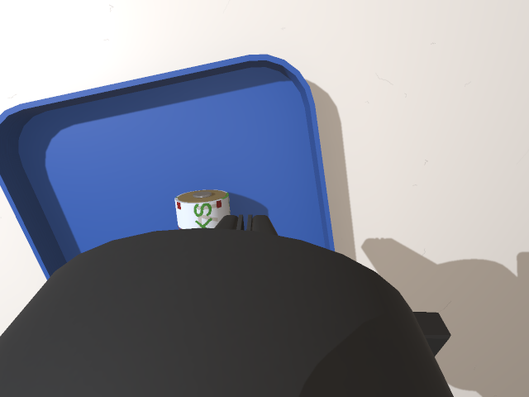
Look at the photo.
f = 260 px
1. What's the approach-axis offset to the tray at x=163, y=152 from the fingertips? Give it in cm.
~7.7 centimeters
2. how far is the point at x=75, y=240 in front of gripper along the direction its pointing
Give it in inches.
~2.1 inches
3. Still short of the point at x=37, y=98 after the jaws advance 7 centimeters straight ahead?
Yes
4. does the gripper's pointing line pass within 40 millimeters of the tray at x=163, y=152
No
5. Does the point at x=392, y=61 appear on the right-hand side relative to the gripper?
Yes
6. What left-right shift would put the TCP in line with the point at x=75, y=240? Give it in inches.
Left by 5.1 inches
